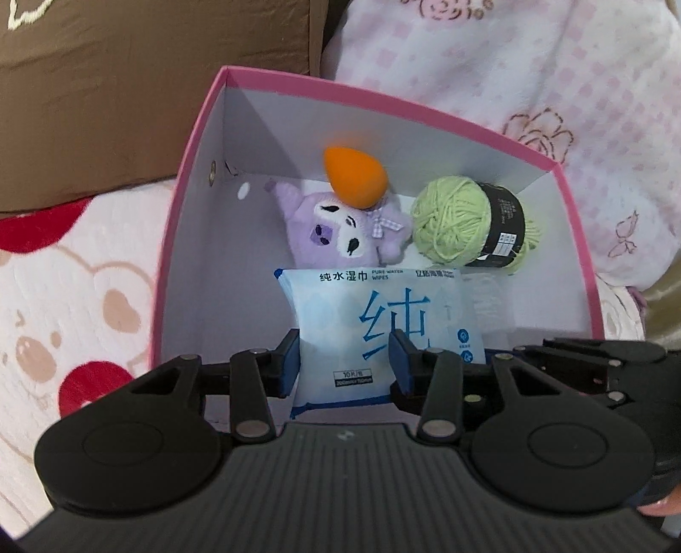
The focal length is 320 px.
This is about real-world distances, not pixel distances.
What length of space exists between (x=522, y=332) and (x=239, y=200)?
0.283 meters

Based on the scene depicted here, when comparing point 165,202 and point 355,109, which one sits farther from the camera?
point 165,202

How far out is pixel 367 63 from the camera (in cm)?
21.8

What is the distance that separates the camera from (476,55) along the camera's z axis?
192 mm

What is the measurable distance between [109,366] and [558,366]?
0.958 ft

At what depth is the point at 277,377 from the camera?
0.330 feet

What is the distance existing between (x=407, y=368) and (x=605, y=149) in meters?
0.329

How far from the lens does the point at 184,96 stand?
17.7cm

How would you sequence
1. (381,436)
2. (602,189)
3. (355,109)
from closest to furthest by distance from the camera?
(381,436) < (355,109) < (602,189)

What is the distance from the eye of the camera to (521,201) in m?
0.274

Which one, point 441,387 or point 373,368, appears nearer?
point 441,387

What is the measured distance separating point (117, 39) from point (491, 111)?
0.947 feet

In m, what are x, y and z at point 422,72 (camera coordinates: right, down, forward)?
(0.061, -0.146, 0.209)

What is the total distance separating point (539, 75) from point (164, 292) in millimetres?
303

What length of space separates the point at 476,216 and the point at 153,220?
248 millimetres

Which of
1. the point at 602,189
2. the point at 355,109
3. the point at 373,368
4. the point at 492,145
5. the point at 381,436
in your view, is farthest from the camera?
the point at 602,189

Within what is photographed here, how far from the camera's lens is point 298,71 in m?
0.198

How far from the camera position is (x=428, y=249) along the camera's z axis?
0.248 metres

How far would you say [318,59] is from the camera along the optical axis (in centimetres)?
21.1

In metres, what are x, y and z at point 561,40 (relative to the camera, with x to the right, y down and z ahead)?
(0.181, -0.184, 0.166)

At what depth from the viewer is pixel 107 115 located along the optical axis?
0.159 metres

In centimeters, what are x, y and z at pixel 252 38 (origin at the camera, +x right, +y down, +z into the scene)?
(-5.9, -14.6, 16.3)
